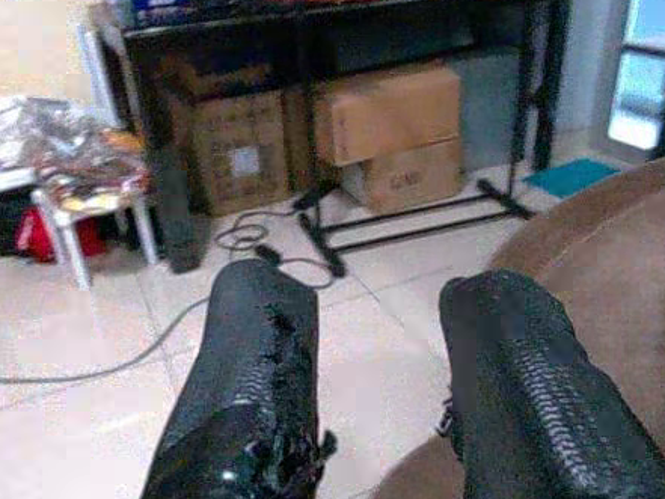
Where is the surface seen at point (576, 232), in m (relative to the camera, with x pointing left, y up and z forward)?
(-0.239, 0.016, 0.600)

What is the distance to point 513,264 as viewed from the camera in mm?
622

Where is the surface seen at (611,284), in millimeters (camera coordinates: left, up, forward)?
(-263, -33, 580)

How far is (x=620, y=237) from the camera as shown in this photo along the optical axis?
0.582 m

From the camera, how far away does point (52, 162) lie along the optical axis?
5.036ft

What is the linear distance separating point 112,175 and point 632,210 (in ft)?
4.223

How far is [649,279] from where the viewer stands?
22.59 inches

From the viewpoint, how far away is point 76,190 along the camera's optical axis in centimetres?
154.4

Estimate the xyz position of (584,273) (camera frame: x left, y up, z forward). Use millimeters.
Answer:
(-240, -23, 585)

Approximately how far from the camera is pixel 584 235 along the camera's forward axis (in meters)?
0.593

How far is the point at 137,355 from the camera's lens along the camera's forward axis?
1.421 meters

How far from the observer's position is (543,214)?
25.45 inches

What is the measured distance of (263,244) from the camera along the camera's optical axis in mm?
1663
